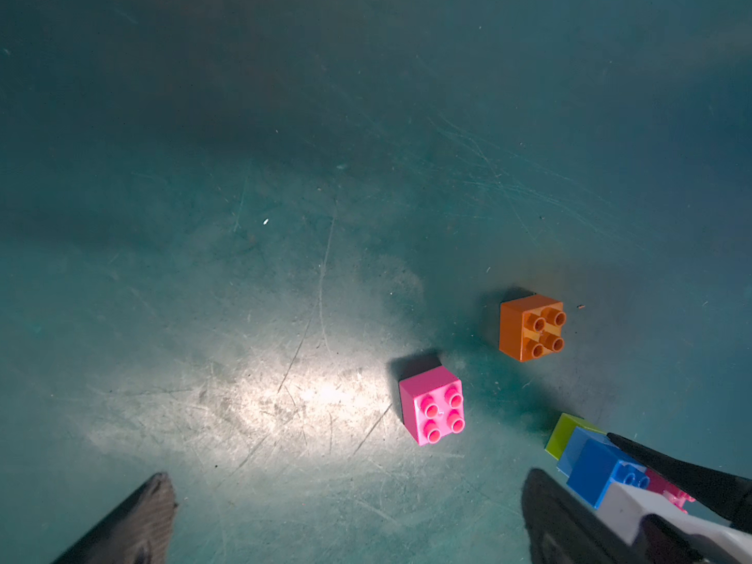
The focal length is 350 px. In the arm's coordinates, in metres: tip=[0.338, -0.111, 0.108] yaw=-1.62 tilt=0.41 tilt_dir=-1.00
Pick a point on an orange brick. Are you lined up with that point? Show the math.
Orange brick: pixel (531, 316)
Going straight down, the gripper lands at: (290, 331)
Offset right in the picture ≈ 0.140 m
Offset up in the picture ≈ -0.003 m
Picture right, in the arm's axes = (cos(yaw), sin(yaw)) = (cos(-1.62), sin(-1.62)) = (-0.049, -0.999)
Picture up, in the arm's axes = (-sin(yaw), cos(yaw)) = (0.999, -0.049)
Move = offset right × picture right + offset up × picture up = 0.140 × (-0.049, -0.999) + (-0.003) × (0.999, -0.049) = (-0.010, -0.140) m
Goal = tip + move = (0.338, -0.111) + (-0.010, -0.140) = (0.328, -0.251) m
Length of the move = √((-0.010)² + (-0.140)²) = 0.140 m
Lined up (within 0.02 m)? 0.140 ≥ 0.02, so no
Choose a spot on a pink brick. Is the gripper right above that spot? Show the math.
Pink brick: pixel (432, 397)
Going straight down, the gripper lands at: (290, 331)
Offset right in the picture ≈ 0.074 m
Offset up in the picture ≈ -0.039 m
Picture right, in the arm's axes = (cos(yaw), sin(yaw)) = (cos(-1.62), sin(-1.62)) = (-0.049, -0.999)
Picture up, in the arm's axes = (-sin(yaw), cos(yaw)) = (0.999, -0.049)
Move = offset right × picture right + offset up × picture up = 0.074 × (-0.049, -0.999) + (-0.039) × (0.999, -0.049) = (-0.043, -0.072) m
Goal = tip + move = (0.338, -0.111) + (-0.043, -0.072) = (0.295, -0.183) m
Length of the move = √((-0.043)² + (-0.072)²) = 0.084 m
Lined up (within 0.02 m)? 0.084 ≥ 0.02, so no
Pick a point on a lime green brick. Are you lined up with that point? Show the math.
Lime green brick: pixel (566, 423)
Going straight down, the gripper lands at: (290, 331)
Offset right in the picture ≈ 0.200 m
Offset up in the picture ≈ -0.092 m
Picture right, in the arm's axes = (cos(yaw), sin(yaw)) = (cos(-1.62), sin(-1.62)) = (-0.049, -0.999)
Picture up, in the arm's axes = (-sin(yaw), cos(yaw)) = (0.999, -0.049)
Move = offset right × picture right + offset up × picture up = 0.200 × (-0.049, -0.999) + (-0.092) × (0.999, -0.049) = (-0.102, -0.195) m
Goal = tip + move = (0.338, -0.111) + (-0.102, -0.195) = (0.236, -0.306) m
Length of the move = √((-0.102)² + (-0.195)²) = 0.220 m
Lined up (within 0.02 m)? 0.220 ≥ 0.02, so no
